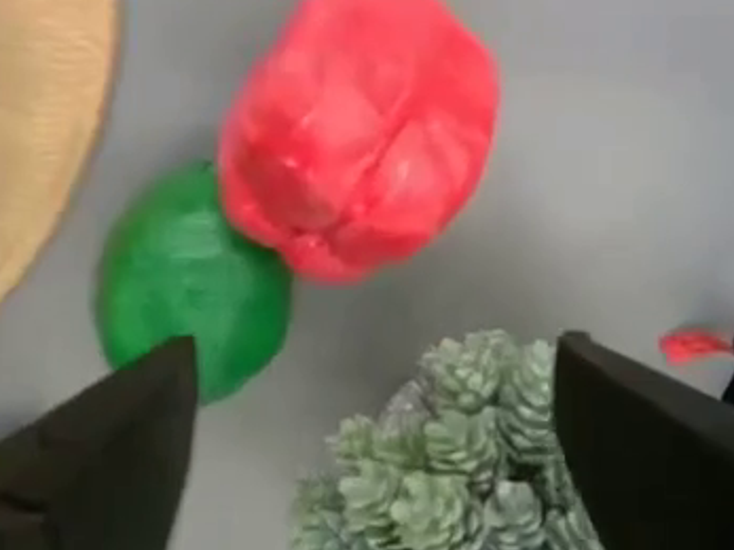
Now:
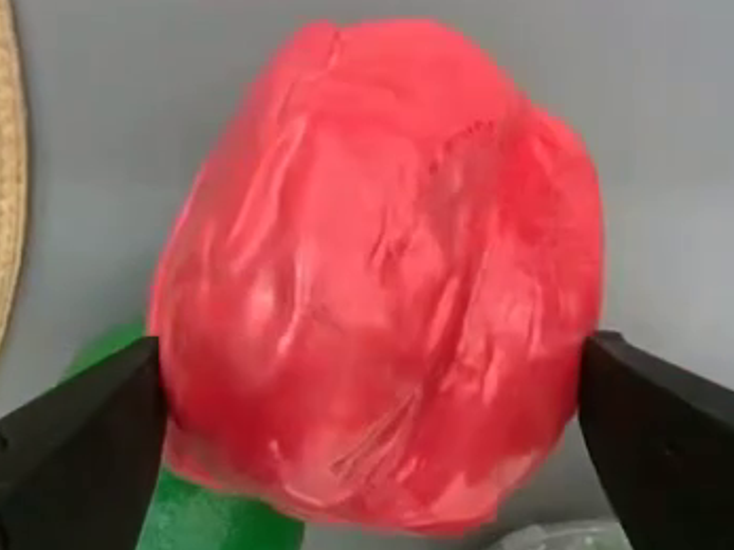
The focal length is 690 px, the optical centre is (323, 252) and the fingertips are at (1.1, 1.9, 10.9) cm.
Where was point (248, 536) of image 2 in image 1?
[259, 299]
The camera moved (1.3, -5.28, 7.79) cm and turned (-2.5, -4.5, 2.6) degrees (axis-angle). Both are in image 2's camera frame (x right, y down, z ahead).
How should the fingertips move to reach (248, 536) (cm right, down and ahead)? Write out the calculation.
In image 1: (259, 299)
Lens distortion: small
Corrected for the turn = (259, 299) rotated by (2.5, 4.5, -2.6) degrees = (315, 270)
Parallax in y = 270 - 536 = -266 px
Pixels from centre = 270 - 252 = 18 px
Depth = (focal length * move down - pixels from centre * move ahead) / parallax = (690 * (-5.28) - 18 * 7.79) / (-266) = (-3643.2 - 140.22) / (-266) = -3783.42 / (-266) = 14.2 cm
Right of the camera = (x - centre x) * depth / focal length = (248 - 323) * 14.2 / 690 = -1.5 cm
Down from the camera = (y - centre y) * depth / focal length = (536 - 252) * 14.2 / 690 = 5.8 cm
Offset = (right, down, depth) - fingertips = (-1.5, 5.8, 14.2) - (1.1, 1.9, 10.9) = (-2.6, 3.9, 3.3) cm
Between the fingers? no
